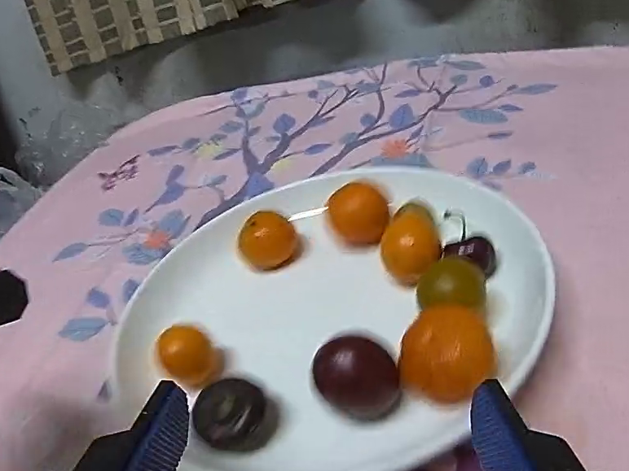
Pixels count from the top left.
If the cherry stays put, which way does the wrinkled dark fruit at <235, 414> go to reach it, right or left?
right
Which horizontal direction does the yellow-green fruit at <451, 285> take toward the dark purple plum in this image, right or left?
left
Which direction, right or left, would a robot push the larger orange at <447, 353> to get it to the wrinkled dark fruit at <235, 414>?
left
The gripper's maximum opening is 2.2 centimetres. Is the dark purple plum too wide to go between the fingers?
yes
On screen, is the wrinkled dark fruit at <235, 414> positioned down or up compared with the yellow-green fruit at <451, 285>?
down
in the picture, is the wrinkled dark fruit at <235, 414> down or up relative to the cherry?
down
